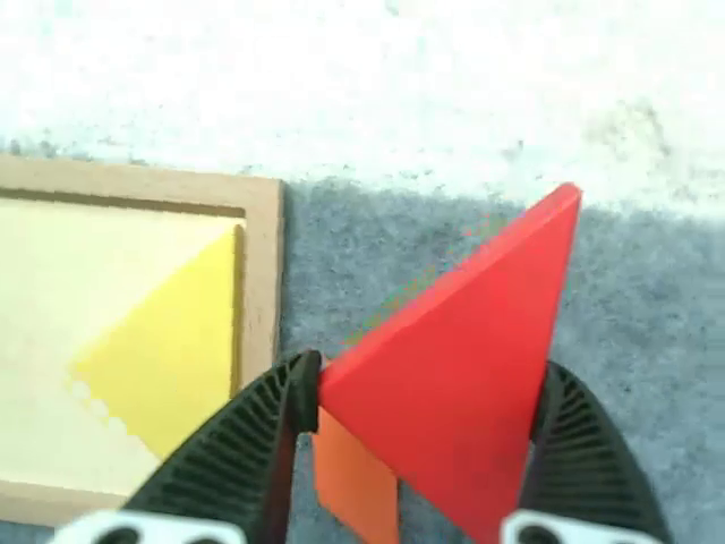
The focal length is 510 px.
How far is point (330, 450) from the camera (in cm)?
15.5
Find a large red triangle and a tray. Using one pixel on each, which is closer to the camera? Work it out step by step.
Large red triangle: pixel (465, 351), depth ≈ 10.9 cm
Tray: pixel (263, 272), depth ≈ 14.5 cm
Depths: 10.9 < 14.5
Closer to the camera: large red triangle
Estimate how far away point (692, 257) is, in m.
0.15
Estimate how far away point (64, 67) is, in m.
0.15
